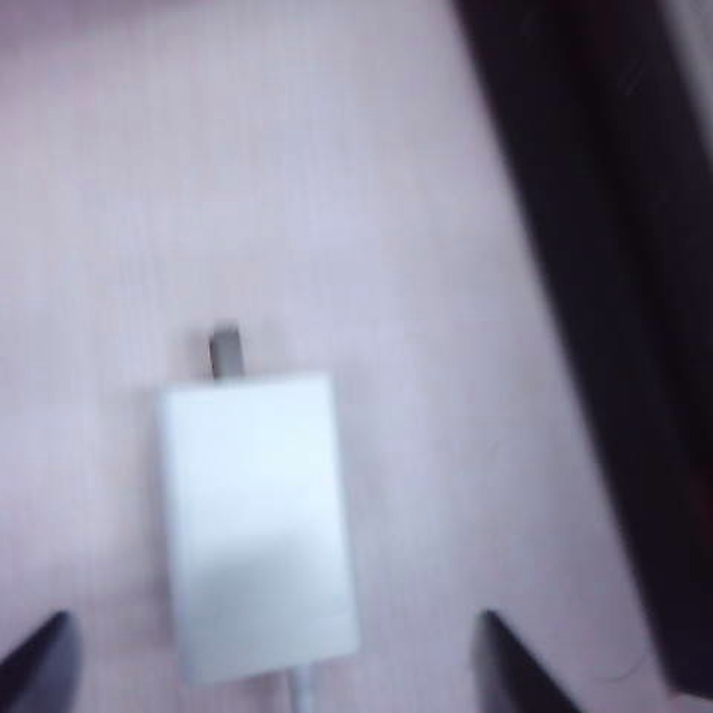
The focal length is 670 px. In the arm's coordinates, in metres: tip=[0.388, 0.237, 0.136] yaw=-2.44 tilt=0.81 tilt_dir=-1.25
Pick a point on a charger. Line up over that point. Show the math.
Charger: at (256, 520)
Where the gripper would land: (206, 567)
Error right in the image ≈ 0.011 m
Error up in the image ≈ 0.010 m
Image right, in the arm's axes = (cos(yaw), sin(yaw)) = (cos(-2.44), sin(-2.44)) = (-0.764, -0.645)
Image up, in the arm's axes = (-sin(yaw), cos(yaw)) = (0.645, -0.764)
Move = error right × image right + error up × image up = 0.011 × (-0.764, -0.645) + 0.010 × (0.645, -0.764) = (-0.002, -0.015) m
New position = tip + move = (0.388, 0.237) + (-0.002, -0.015) = (0.386, 0.222) m
Length of the move = √((-0.002)² + (-0.015)²) = 0.015 m
Lined up already (within 0.02 m)? 0.015 < 0.02, so yes
